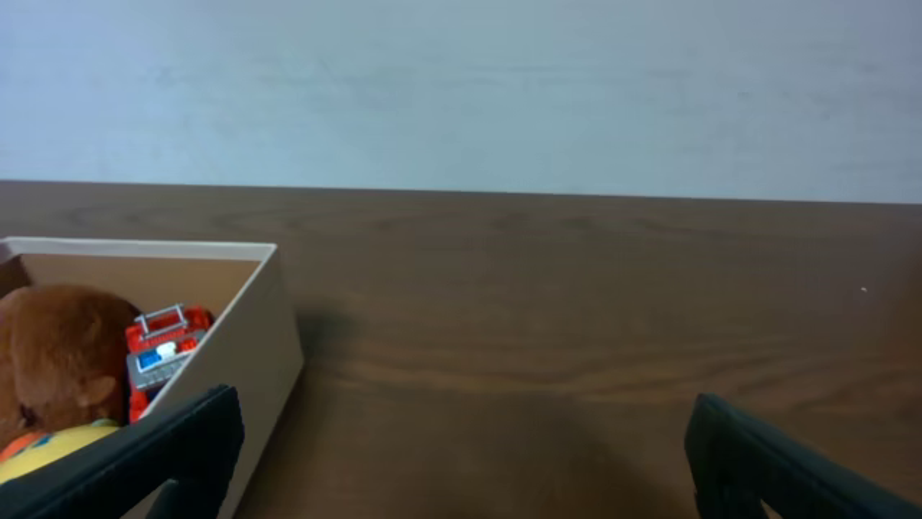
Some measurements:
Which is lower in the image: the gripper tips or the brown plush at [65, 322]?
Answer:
the gripper tips
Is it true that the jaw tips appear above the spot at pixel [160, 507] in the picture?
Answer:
yes
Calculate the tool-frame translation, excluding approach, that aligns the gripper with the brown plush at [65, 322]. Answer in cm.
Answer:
left by 22 cm / down by 7 cm
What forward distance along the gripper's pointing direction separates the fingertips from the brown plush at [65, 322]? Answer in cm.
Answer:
15 cm
